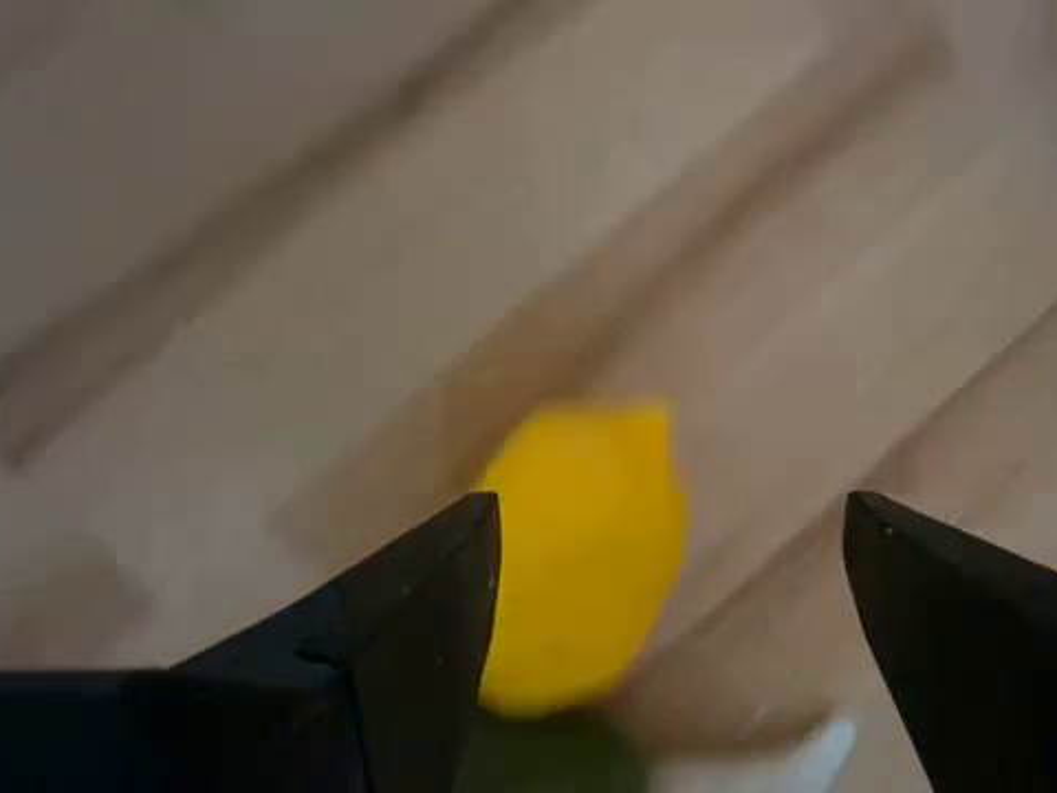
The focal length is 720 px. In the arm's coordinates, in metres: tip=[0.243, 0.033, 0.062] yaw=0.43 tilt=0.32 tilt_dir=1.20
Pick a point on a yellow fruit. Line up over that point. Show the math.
Yellow fruit: pixel (582, 481)
Where the gripper would land: (616, 467)
Offset right in the image ≈ -0.008 m
Offset up in the image ≈ -0.002 m
Image right, in the arm's axes = (cos(yaw), sin(yaw)) = (cos(0.43), sin(0.43)) = (0.909, 0.417)
Image up, in the arm's axes = (-sin(yaw), cos(yaw)) = (-0.417, 0.909)
Move = offset right * image right + offset up * image up = -0.008 * (0.909, 0.417) + (-0.002) * (-0.417, 0.909) = (-0.006, -0.005) m
New position = tip + move = (0.243, 0.033) + (-0.006, -0.005) = (0.237, 0.028) m
Length of the move = sqrt((-0.006)^2 + (-0.005)^2) = 0.008 m
Already lined up (within 0.02 m)? 0.008 < 0.02, so yes
